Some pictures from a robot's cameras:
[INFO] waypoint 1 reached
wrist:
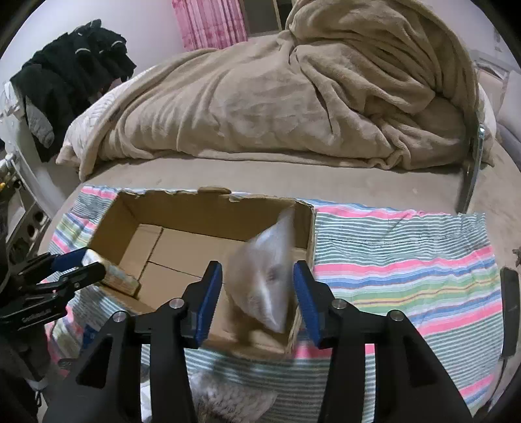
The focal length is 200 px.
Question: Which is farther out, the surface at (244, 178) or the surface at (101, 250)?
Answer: surface at (244, 178)

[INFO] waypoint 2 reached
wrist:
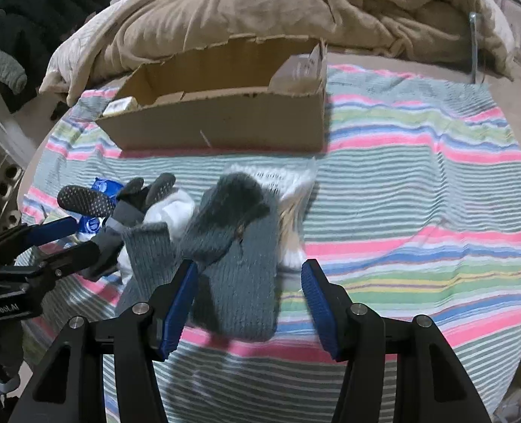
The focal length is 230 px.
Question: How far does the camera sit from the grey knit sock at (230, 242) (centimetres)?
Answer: 13.8

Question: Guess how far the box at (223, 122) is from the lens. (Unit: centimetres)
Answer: 18.7

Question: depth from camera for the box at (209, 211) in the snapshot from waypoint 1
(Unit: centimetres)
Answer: 20.8

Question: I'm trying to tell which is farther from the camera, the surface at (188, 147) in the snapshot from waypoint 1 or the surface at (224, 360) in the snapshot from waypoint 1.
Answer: surface at (188, 147) in the snapshot from waypoint 1

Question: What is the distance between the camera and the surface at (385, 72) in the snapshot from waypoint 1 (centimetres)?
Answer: 22.5

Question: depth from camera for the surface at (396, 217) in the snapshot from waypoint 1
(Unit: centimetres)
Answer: 21.3

